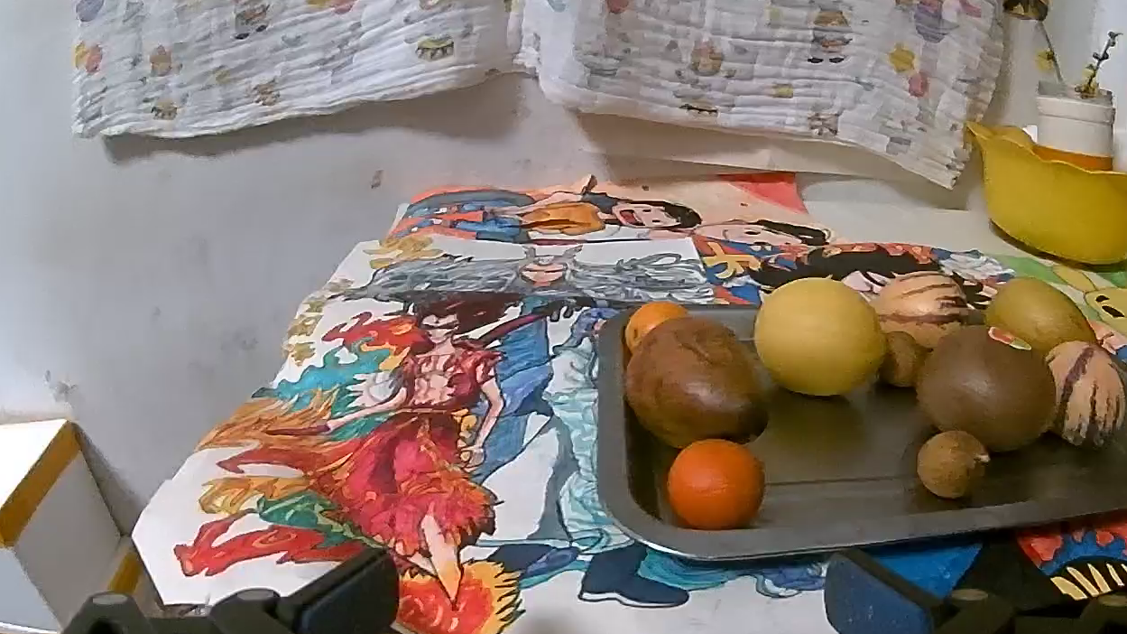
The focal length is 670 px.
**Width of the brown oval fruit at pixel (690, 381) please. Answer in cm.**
5.1

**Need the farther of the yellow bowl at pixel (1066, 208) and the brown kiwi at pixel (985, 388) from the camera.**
yellow bowl

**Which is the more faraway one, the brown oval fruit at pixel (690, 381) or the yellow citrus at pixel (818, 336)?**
yellow citrus

